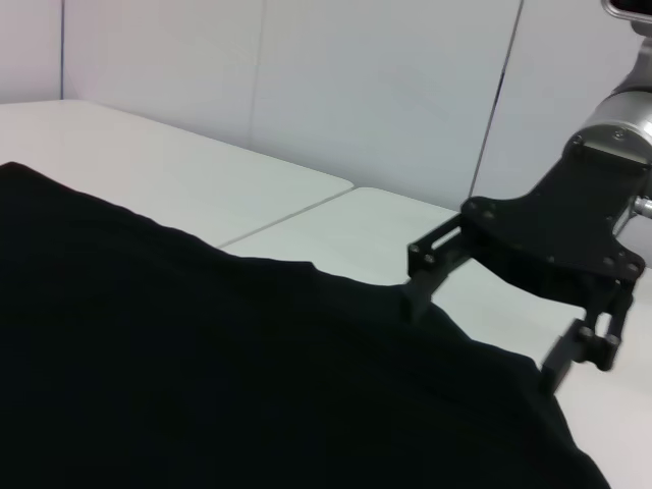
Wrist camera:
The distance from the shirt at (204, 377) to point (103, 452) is 9.2 centimeters.
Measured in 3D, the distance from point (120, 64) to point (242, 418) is 90.2 centimeters.
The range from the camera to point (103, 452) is 34.5 centimeters.
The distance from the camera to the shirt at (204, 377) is 42.4 centimeters.
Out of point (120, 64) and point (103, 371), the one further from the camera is point (120, 64).
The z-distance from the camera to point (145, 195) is 75.7 centimeters.
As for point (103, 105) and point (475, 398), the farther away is point (103, 105).
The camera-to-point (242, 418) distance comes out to 39.2 centimeters.
